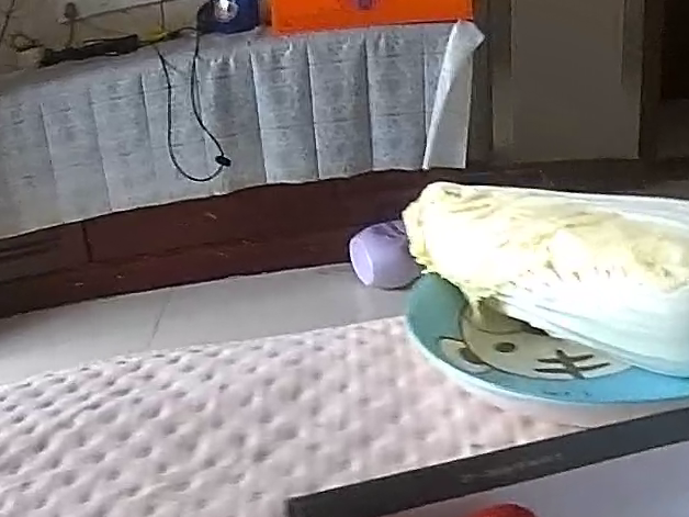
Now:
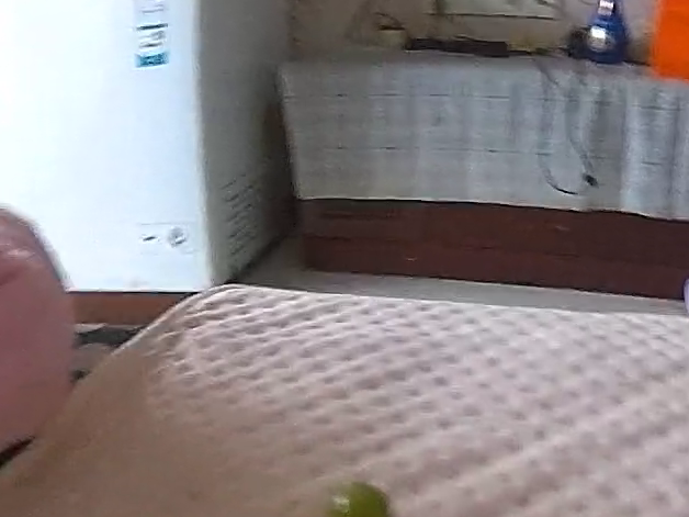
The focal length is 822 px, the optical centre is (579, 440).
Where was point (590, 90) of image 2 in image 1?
[210, 66]
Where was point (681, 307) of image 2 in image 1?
[347, 271]
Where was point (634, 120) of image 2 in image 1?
[259, 86]
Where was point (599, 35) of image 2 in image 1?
[225, 4]
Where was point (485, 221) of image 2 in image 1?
[133, 228]
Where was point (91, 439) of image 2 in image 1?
out of view
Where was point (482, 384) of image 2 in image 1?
out of view
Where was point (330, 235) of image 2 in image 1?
out of view
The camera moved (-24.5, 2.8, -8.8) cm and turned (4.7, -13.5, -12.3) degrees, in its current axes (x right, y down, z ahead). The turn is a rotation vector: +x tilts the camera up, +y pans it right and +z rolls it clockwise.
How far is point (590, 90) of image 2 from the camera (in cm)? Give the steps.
In image 1: (210, 66)
Lens distortion: too large to triangulate
Depth by eye ≈ 161.1 cm
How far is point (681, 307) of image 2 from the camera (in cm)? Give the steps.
In image 1: (347, 271)
Lens distortion: too large to triangulate
Depth by eye ≈ 181.7 cm
